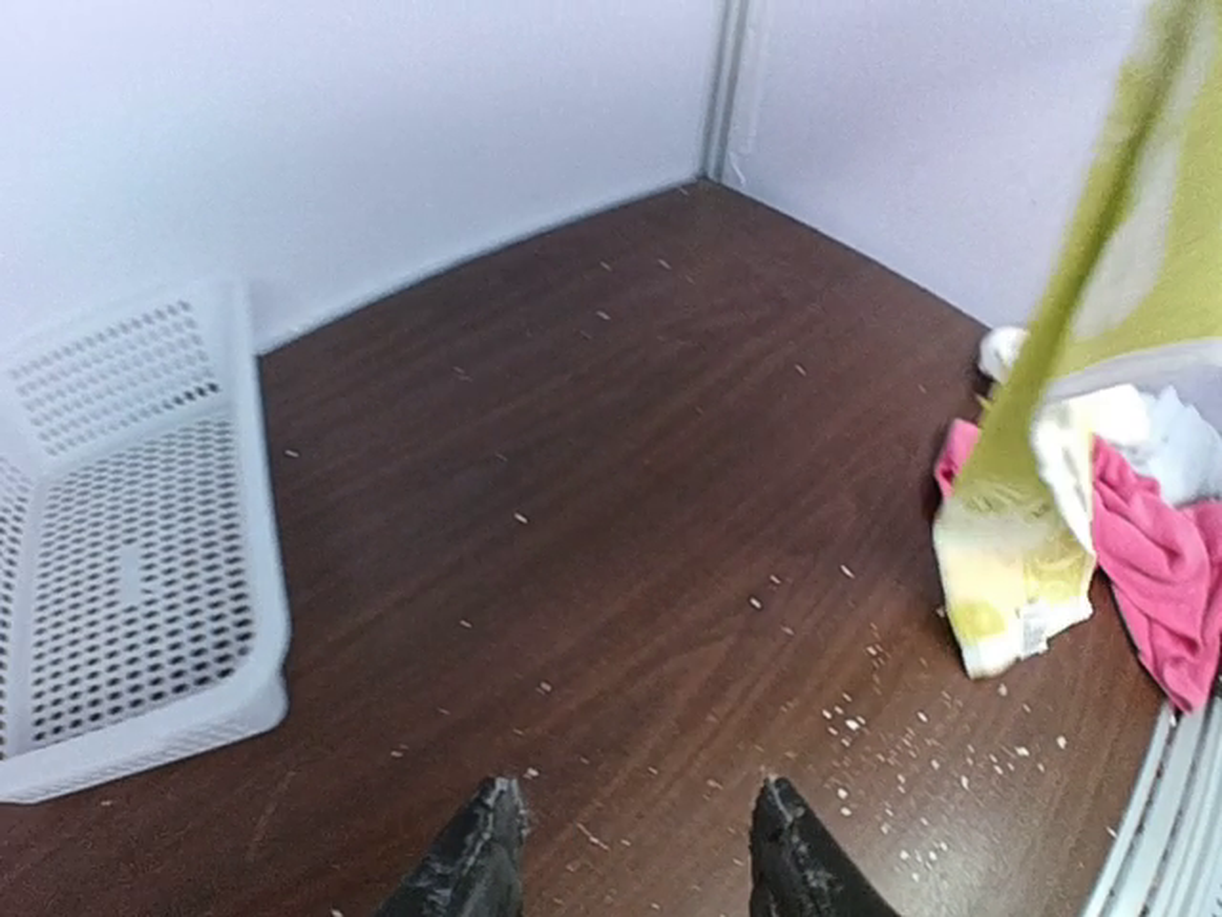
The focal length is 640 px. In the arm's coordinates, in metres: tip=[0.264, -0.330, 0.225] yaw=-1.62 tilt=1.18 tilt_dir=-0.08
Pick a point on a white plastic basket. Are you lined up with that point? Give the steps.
White plastic basket: at (142, 581)
Going straight down, the gripper lands at: (596, 913)
Error right in the image ≈ -0.299 m
Error up in the image ≈ 0.149 m
Image right, in the arm's axes = (cos(yaw), sin(yaw)) = (cos(-1.62), sin(-1.62)) = (-0.049, -0.999)
Image up, in the arm's axes = (-sin(yaw), cos(yaw)) = (0.999, -0.049)
Move = error right · image right + error up · image up = -0.299 · (-0.049, -0.999) + 0.149 · (0.999, -0.049) = (0.164, 0.291) m
Goal = tip + move = (0.264, -0.330) + (0.164, 0.291) = (0.428, -0.039) m
Length of the move = √(0.164² + 0.291²) = 0.334 m
Lined up (within 0.02 m)? 0.334 ≥ 0.02, so no
